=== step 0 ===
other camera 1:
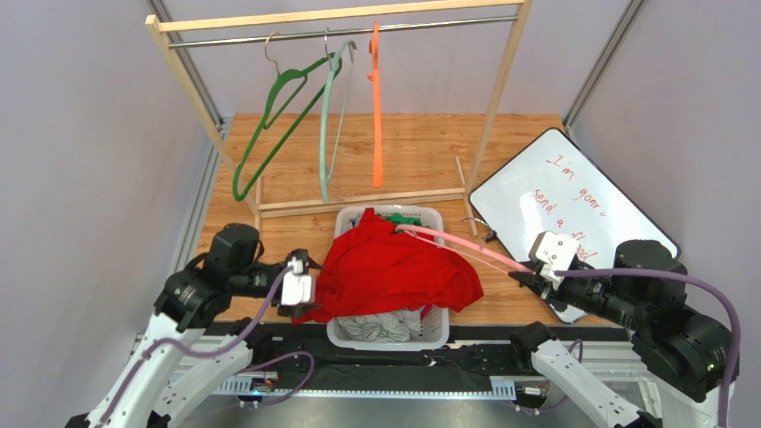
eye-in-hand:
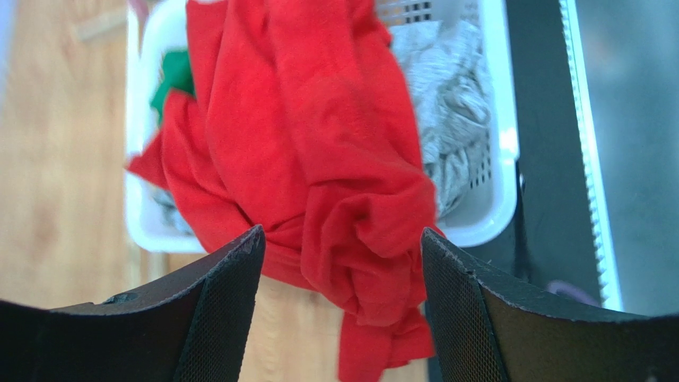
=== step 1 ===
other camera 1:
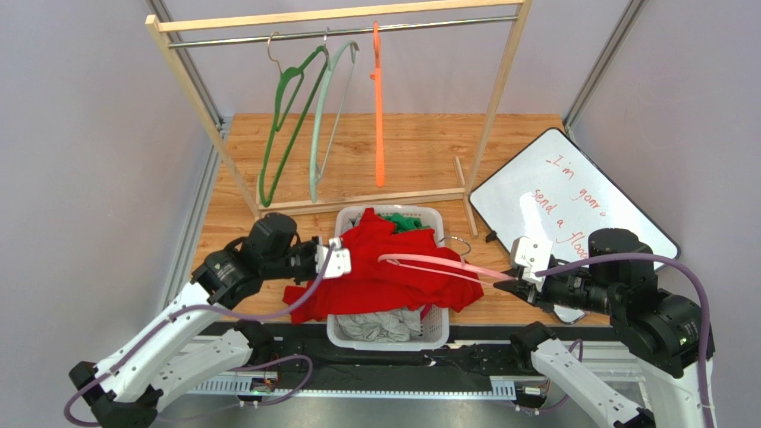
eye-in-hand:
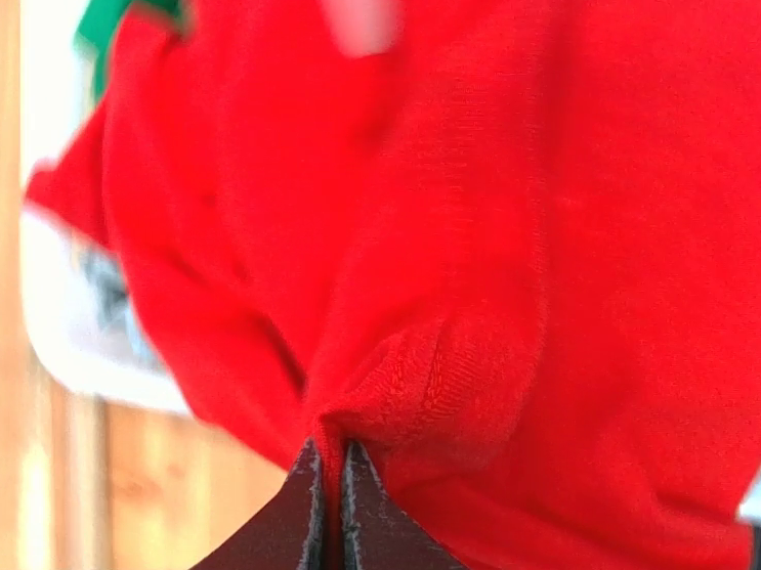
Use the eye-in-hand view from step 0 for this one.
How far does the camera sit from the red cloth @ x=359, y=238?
That's 8.2 in.

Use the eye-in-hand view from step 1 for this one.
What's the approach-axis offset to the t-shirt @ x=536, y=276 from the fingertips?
Approximately 1.4 in.

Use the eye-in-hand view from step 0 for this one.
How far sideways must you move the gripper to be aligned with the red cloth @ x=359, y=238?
Approximately 0.4 in right.

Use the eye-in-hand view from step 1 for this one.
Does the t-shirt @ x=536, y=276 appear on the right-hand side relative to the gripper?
yes

